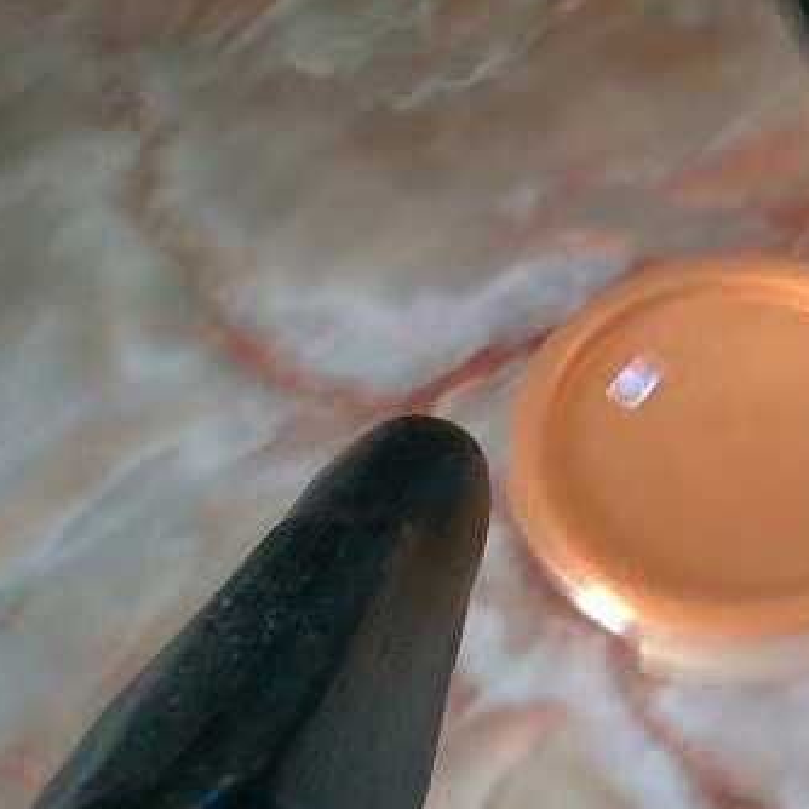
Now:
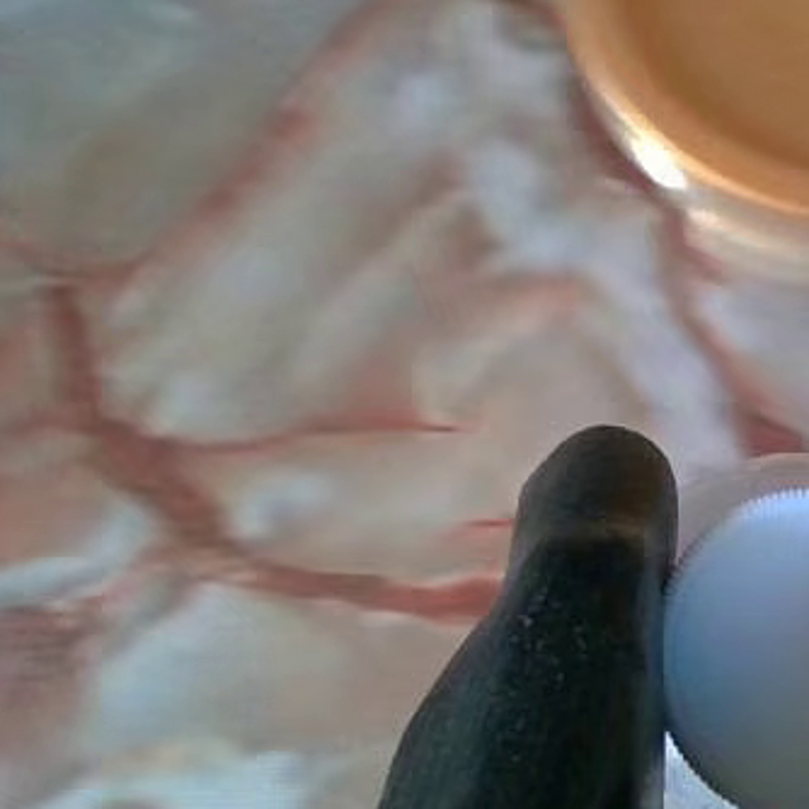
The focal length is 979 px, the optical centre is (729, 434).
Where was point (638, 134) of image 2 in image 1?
[593, 596]
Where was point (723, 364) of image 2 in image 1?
[683, 753]
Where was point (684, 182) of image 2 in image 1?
[633, 624]
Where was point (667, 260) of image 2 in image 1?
[620, 675]
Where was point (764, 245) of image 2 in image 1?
[701, 656]
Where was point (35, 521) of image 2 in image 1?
out of view
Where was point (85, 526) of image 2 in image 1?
out of view
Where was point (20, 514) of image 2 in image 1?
out of view
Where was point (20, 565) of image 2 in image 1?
out of view
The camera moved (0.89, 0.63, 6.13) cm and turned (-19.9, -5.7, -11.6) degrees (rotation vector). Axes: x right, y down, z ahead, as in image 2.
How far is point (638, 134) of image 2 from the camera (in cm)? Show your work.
Same point in image 1: (593, 596)
Lens distortion: small
Corrected for the turn = (593, 596) rotated by (19.9, 5.7, 11.6) degrees = (696, 234)
Shift in y = 234 − 134 = 100 px
Pixels from centre = 234 − 434 = -200 px
Depth = (focal length × move down − pixels from centre × move ahead) ÷ shift = (979 × 0.63 − (-200) × 6.13) ÷ 100 = (616.77 − (-1226)) ÷ 100 = 1842.77 ÷ 100 = 18.4 cm
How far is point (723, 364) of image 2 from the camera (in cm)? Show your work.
Same point in image 1: (683, 753)
Lens distortion: small
Corrected for the turn = (683, 753) rotated by (19.9, 5.7, 11.6) degrees = (754, 399)
Shift in y = 399 − 364 = 35 px
Pixels from centre = 399 − 434 = -35 px
Depth = (focal length × move down − pixels from centre × move ahead) ÷ shift = (979 × 0.63 − (-35) × 6.13) ÷ 35 = (616.77 − (-214.55)) ÷ 35 = 831.32 ÷ 35 = 23.8 cm
